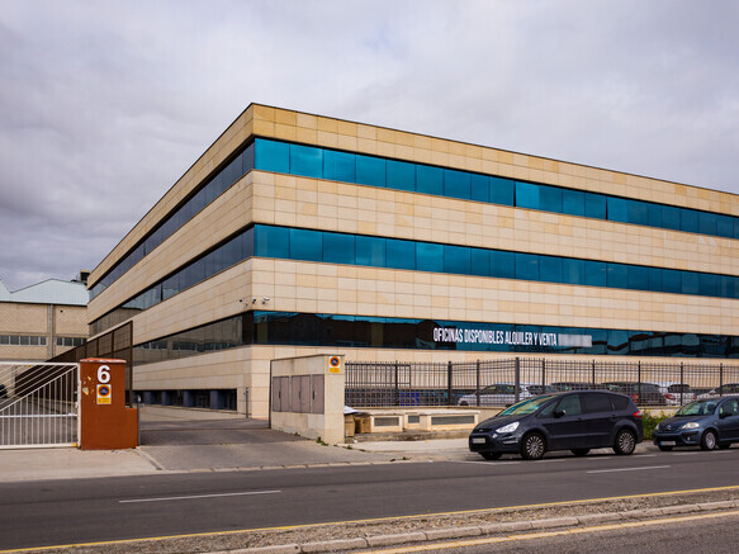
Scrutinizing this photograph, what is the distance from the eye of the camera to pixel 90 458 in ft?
61.9

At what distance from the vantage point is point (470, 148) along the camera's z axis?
3924 centimetres

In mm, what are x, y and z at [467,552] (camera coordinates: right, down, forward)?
(937, 2644, 7688)

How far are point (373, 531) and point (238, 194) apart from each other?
1125 inches

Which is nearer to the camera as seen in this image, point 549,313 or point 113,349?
point 113,349

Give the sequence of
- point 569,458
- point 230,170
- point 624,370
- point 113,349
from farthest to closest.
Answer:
point 230,170, point 624,370, point 113,349, point 569,458

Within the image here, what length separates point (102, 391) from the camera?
20.5 m

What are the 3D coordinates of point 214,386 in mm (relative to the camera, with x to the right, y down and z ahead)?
(-7175, 5097, 38495)

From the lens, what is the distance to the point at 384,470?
54.2 feet

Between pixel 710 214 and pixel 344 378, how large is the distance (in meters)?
32.7

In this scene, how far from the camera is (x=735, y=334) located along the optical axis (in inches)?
1850

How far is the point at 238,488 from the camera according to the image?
1346 cm

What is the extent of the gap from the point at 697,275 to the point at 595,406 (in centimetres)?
3026

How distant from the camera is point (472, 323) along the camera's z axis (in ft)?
126

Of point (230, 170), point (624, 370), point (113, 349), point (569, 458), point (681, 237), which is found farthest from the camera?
point (681, 237)

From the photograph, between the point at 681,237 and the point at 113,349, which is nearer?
the point at 113,349

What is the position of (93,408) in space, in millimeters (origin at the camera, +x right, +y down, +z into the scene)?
(-6729, 3234, 20412)

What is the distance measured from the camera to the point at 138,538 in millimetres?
8588

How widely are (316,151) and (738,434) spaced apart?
21037mm

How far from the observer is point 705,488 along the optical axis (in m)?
11.9

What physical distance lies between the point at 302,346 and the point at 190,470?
17595 millimetres

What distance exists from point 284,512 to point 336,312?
25.0m

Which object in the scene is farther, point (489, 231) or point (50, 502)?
point (489, 231)
